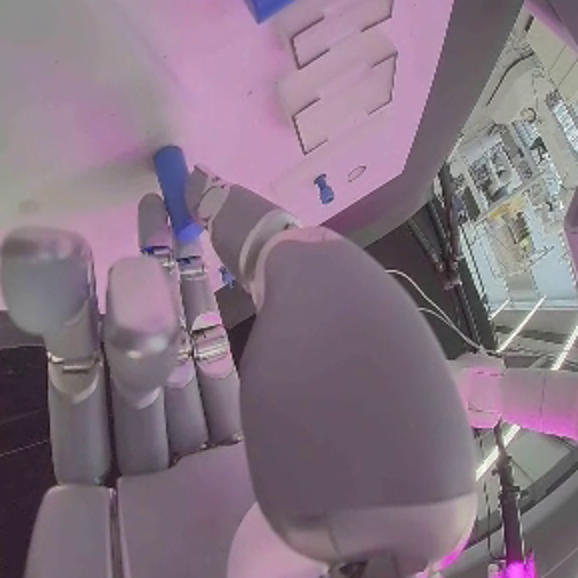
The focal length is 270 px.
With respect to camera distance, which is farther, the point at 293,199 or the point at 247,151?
the point at 293,199

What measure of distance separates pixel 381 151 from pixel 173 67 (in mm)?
225

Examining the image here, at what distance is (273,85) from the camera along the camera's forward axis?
0.437 ft

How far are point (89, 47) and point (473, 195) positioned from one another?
348.3 centimetres

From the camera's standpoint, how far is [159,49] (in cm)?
8.5

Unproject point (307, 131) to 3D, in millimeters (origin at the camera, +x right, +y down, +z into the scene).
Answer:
(12, -74, 149)

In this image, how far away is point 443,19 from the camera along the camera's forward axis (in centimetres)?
13.3

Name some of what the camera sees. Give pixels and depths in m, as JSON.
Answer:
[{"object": "small blue peg", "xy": [171, 187], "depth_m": 0.119}]

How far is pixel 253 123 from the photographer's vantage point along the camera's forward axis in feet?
0.495

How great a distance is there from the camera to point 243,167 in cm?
18.1

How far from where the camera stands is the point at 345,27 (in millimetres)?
106

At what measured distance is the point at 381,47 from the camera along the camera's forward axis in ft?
0.395

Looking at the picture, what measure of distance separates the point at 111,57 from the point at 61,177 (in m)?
0.061

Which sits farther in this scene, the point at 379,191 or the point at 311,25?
the point at 379,191

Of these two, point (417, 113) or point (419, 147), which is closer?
point (417, 113)

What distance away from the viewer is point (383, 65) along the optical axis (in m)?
0.128

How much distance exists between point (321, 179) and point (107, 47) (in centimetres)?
19.2

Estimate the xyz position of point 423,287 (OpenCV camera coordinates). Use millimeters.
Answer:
(392, -4, 743)
